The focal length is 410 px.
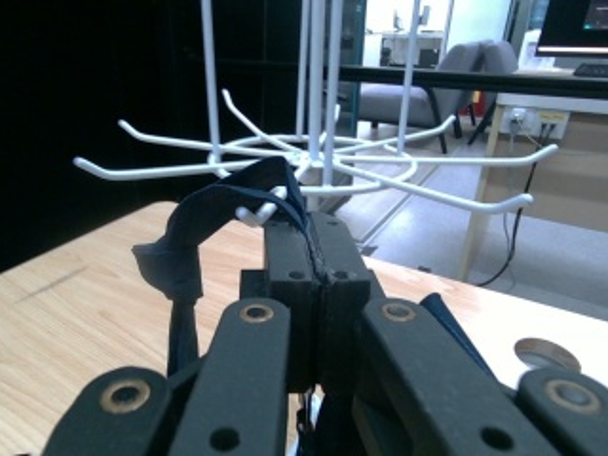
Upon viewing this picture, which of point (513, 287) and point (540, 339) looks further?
point (513, 287)

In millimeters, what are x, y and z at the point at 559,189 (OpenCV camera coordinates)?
(785, -120, 1342)

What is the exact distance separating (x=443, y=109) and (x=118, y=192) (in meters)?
2.603

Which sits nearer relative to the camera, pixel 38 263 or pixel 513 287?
pixel 38 263

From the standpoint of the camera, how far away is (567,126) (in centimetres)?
126.4

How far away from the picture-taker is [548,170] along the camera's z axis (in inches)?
52.36

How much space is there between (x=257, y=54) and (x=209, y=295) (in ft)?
3.368

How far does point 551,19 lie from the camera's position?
1.479 metres

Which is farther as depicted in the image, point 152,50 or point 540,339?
point 152,50

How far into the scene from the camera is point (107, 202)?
1.301 metres

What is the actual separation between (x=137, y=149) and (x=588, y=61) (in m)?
1.641

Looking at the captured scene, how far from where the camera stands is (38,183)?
42.60 inches

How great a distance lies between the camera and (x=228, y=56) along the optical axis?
4.274 ft

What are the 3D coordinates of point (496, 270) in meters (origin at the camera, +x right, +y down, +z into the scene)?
(0.764, 0.171, 1.716)

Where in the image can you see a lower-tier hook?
(152, 171)

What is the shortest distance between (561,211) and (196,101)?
1244 mm

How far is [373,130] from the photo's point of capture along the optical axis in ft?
12.258

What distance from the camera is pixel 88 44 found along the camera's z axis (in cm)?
111.9

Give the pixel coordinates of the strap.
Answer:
(223, 204)
